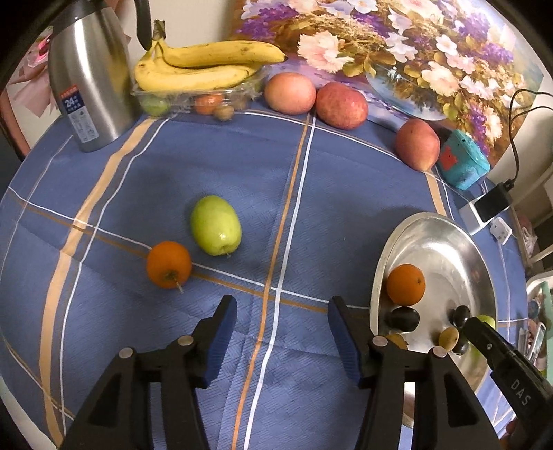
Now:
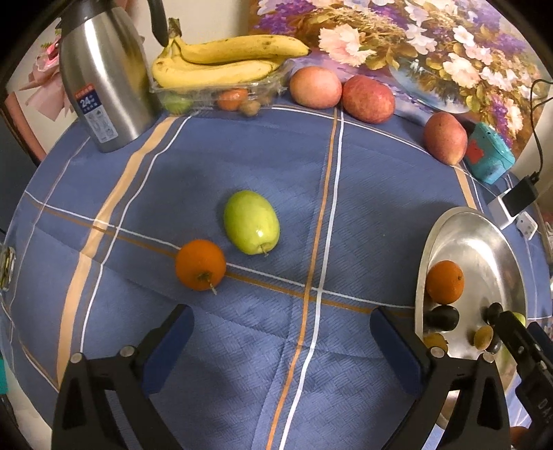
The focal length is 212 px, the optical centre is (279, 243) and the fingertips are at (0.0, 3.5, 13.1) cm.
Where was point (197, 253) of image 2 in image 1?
[166, 253]
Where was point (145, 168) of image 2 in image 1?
[122, 170]
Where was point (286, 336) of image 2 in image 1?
[247, 333]
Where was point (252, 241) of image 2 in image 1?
[215, 243]
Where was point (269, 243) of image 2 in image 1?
[230, 246]
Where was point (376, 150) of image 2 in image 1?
[344, 156]
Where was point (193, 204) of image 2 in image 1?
[164, 207]
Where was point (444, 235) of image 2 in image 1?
[406, 239]
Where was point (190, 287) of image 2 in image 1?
[159, 286]
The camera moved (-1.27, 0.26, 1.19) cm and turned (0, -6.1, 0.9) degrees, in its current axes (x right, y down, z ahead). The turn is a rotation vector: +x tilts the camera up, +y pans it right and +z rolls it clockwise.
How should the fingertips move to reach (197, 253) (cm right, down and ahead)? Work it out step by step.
Same point in image 1: (166, 253)
Lens distortion: too large to triangulate
Depth ≈ 13.2 cm
Right of the camera ≈ -5.4 cm
Down from the camera ≈ 0.7 cm
Offset = (right, down, depth) - fingertips = (-5.4, 0.7, 13.2) - (0.0, 3.5, 13.1) = (-5.4, -2.8, 0.1) cm
Between the fingers? no
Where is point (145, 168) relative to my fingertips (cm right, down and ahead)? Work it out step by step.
Same point in image 1: (122, 170)
Lens distortion: too large to triangulate
Depth ≈ 19.7 cm
Right of the camera ≈ -15.5 cm
Down from the camera ≈ -8.6 cm
Offset = (right, down, depth) - fingertips = (-15.5, -8.6, 19.7) - (0.0, 3.5, 13.1) = (-15.5, -12.1, 6.6) cm
Between the fingers? no
